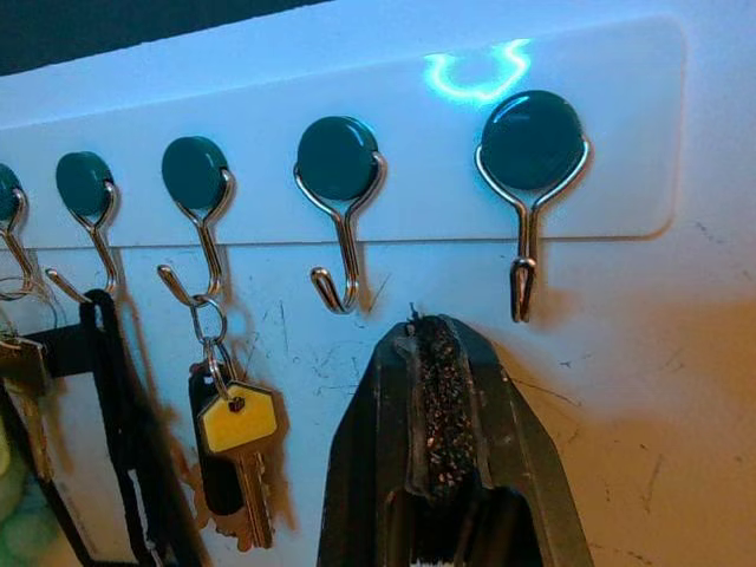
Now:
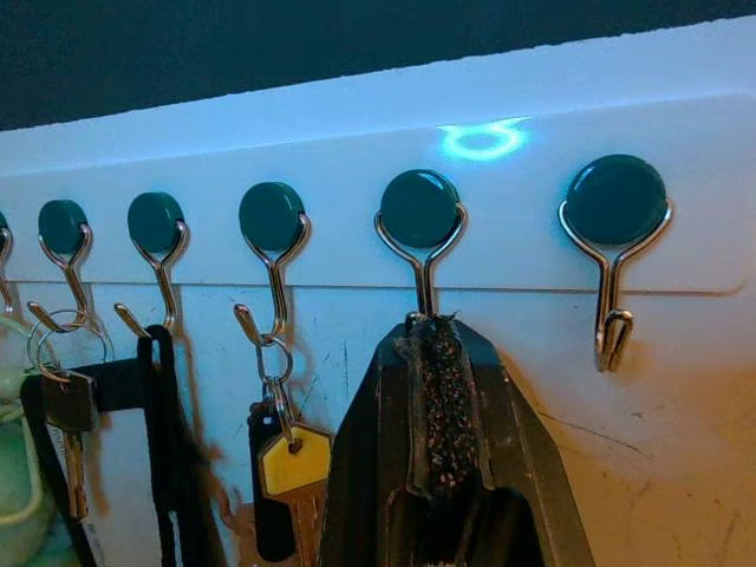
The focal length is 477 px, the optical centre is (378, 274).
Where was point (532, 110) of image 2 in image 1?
[447, 45]
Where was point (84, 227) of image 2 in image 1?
[17, 191]
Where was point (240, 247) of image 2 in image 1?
[169, 206]
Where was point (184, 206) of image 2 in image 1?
[111, 165]
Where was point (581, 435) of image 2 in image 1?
hidden
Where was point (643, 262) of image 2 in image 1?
[563, 207]
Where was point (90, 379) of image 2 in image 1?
[40, 346]
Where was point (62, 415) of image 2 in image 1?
[18, 381]
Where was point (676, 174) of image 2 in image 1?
[595, 109]
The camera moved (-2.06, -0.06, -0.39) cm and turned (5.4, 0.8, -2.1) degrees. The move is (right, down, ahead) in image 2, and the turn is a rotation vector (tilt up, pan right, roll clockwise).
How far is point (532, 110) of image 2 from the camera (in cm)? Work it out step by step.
Match in image 1: (447, 45)
Lens distortion: small
Corrected for the turn = (447, 45) rotated by (-5.4, -0.8, 2.1) degrees = (445, 101)
Disparity in x = 445 - 532 = -87 px
Pixels from centre = 445 - 378 = 67 px
Depth = (focal length * move right - pixels from centre * move ahead) / disparity = (477 * (-2.06) - 67 * (-0.39)) / (-87) = (-982.62 - (-26.13)) / (-87) = -956.49 / (-87) = 11.0 cm
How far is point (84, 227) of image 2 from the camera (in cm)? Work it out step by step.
Match in image 1: (17, 191)
Lens distortion: small
Corrected for the turn = (17, 191) rotated by (-5.4, -0.8, 2.1) degrees = (14, 223)
Disparity in x = 14 - 84 = -70 px
Pixels from centre = 14 - 378 = -364 px
Depth = (focal length * move right - pixels from centre * move ahead) / disparity = (477 * (-2.06) - (-364) * (-0.39)) / (-70) = (-982.62 - 141.96) / (-70) = -1124.58 / (-70) = 16.1 cm
